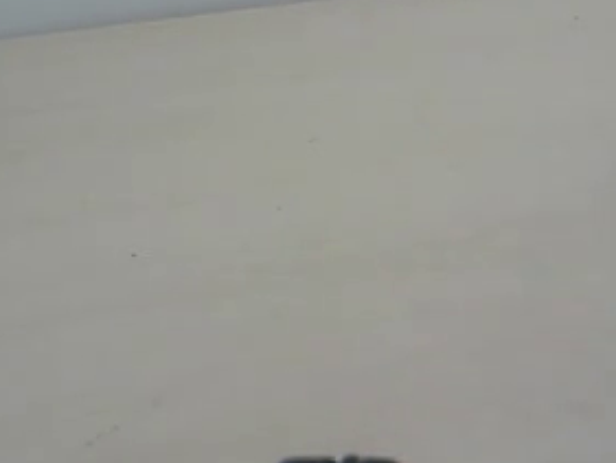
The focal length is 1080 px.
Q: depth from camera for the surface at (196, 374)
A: 39.6 centimeters.
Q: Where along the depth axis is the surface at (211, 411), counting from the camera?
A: 37.9 centimeters.
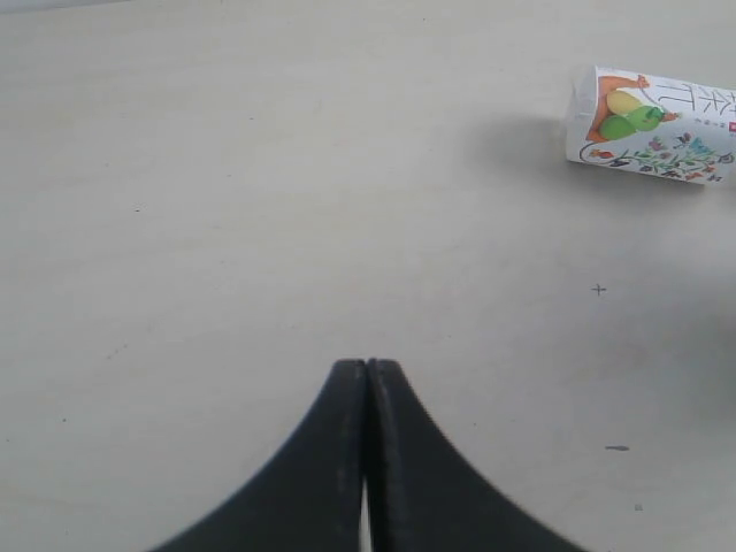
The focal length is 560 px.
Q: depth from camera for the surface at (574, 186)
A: 44.2 centimeters.
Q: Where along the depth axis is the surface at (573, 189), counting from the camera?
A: 44.0 centimeters.
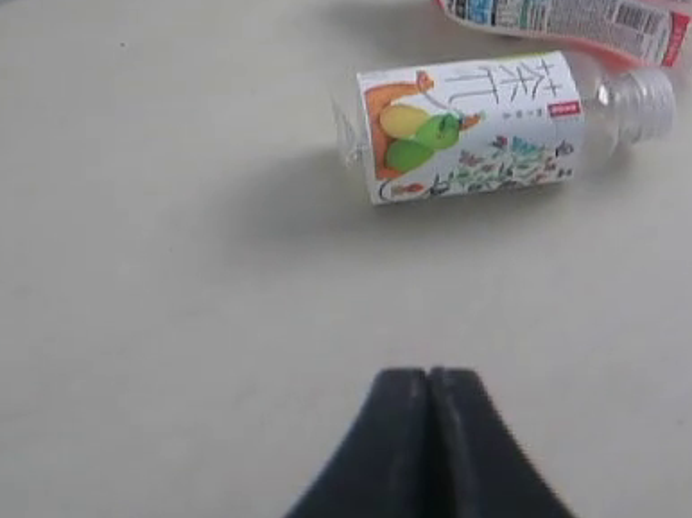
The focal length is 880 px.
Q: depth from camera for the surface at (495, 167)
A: 45.1 centimeters.
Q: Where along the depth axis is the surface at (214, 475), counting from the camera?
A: 40.8 centimeters.
